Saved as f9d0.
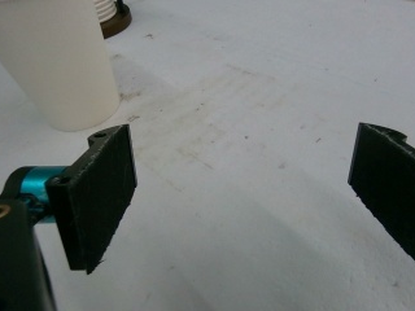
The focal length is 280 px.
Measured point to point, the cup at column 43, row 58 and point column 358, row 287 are 0.190 metres apart.
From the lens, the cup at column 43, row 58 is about 0.158 metres away.
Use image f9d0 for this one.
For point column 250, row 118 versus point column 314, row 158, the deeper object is point column 250, row 118.
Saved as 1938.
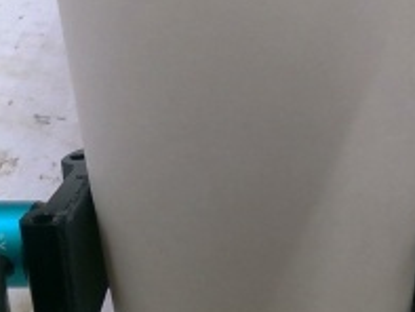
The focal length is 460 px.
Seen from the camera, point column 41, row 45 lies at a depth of 0.266 metres.
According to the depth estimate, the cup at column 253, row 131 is 0.059 metres from the camera.
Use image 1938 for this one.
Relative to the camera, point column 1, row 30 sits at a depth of 0.270 metres.
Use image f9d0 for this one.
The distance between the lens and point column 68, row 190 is 0.067 metres.
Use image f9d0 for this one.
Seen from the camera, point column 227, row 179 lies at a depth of 0.155 metres.
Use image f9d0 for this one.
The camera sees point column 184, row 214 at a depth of 0.142 metres.
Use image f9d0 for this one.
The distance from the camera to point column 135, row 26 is 0.329 metres.
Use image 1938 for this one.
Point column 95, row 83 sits 0.065 metres from the camera.
